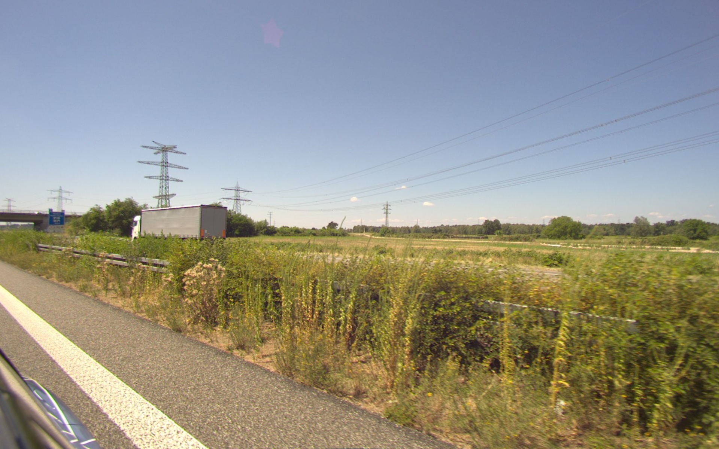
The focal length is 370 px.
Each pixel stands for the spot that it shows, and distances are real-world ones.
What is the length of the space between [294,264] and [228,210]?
28101 millimetres

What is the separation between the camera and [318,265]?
6102mm

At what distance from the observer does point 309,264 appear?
20.1ft

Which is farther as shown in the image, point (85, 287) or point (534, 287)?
point (85, 287)

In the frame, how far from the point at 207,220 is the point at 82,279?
2244cm

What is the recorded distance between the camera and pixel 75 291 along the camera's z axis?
9.11m

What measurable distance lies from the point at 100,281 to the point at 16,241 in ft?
54.5

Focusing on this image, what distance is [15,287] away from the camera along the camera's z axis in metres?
9.79

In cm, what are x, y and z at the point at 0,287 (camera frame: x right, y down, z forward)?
(-923, 163, 976)

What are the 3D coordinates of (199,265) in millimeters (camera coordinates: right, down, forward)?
(-3022, 808, 7303)

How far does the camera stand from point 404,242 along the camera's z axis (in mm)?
3361

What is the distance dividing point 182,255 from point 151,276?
3145mm

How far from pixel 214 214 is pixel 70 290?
2253 cm

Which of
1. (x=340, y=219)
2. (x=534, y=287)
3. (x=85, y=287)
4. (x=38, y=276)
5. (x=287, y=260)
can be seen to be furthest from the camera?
(x=38, y=276)

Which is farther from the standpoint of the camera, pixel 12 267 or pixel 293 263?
pixel 12 267

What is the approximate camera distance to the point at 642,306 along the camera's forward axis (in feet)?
9.88

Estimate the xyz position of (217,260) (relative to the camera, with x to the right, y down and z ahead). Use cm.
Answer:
(-254, 68, 695)

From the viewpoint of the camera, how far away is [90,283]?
33.8 ft

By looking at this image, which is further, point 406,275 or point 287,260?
point 406,275

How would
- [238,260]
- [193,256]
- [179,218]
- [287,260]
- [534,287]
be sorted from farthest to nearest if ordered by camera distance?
[179,218]
[193,256]
[238,260]
[287,260]
[534,287]

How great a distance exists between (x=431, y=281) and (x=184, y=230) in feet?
94.8

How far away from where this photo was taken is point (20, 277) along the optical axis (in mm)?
12154

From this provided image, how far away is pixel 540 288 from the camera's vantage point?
355cm
